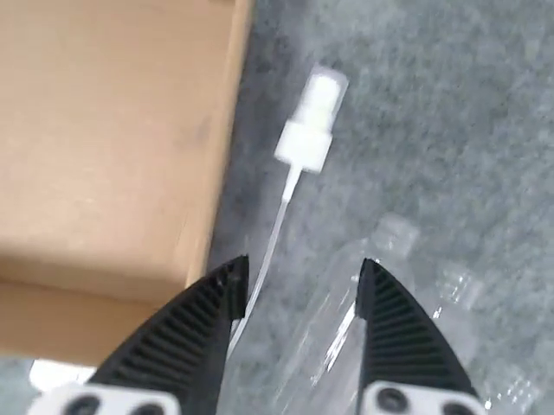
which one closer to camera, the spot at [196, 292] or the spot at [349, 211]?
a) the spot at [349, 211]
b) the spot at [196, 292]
b

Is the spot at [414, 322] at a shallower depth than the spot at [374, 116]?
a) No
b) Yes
b

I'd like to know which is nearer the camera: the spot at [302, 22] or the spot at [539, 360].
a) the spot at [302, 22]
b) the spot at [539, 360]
a

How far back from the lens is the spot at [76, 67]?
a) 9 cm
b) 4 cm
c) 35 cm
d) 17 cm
d

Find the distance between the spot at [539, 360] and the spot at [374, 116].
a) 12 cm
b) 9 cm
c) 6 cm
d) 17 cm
d

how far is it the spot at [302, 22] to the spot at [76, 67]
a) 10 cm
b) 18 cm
a

